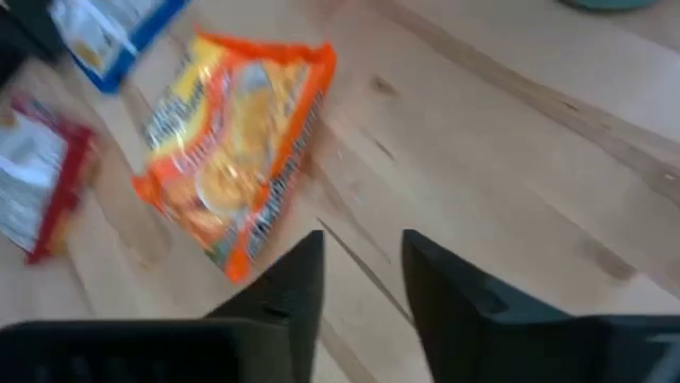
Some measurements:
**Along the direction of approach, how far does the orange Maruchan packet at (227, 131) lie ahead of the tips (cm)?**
10.7 cm

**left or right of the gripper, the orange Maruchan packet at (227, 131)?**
left

